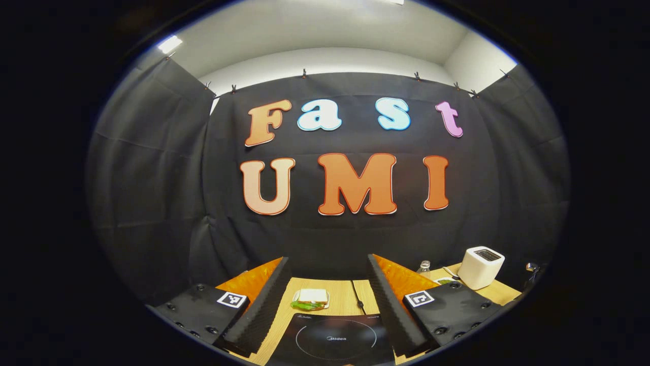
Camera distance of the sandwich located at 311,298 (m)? 0.456
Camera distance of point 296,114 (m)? 0.759
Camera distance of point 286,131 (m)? 0.760
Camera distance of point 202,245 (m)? 0.631
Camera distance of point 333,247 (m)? 0.724
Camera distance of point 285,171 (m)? 0.746
